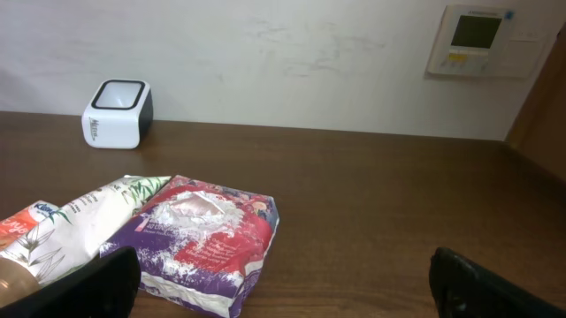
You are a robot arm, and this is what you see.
<question>How far away does the orange packet at (16, 225) sit from the point where this was shot? Answer in a sentence.</question>
<answer>The depth of the orange packet at (16, 225) is 11.4 in.</answer>
<question>how far sideways is the orange packet at (16, 225) from the tool tip
Answer in a sentence.</question>
<answer>The lateral move that lines the hand up with the orange packet at (16, 225) is 10.6 in to the left.</answer>
